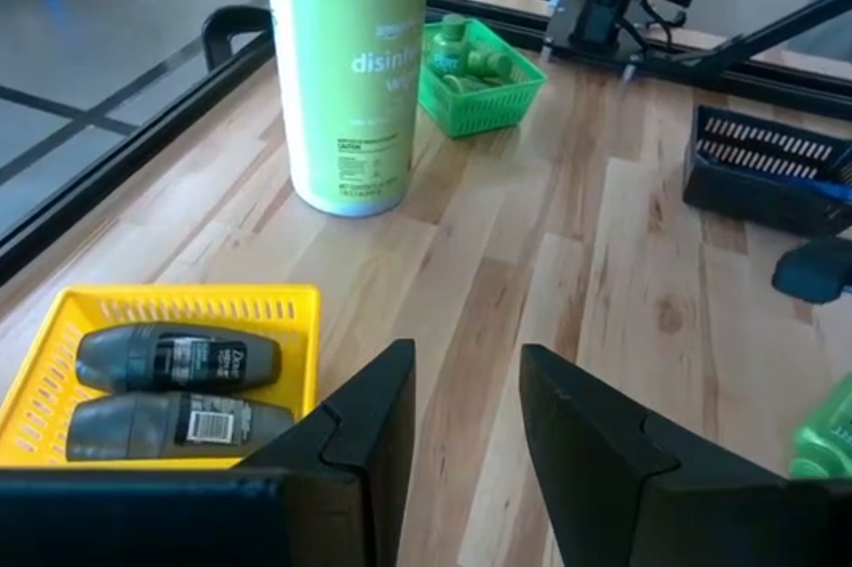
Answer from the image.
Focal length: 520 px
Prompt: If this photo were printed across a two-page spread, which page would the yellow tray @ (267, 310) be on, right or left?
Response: left

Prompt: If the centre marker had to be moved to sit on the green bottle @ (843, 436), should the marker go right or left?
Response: right

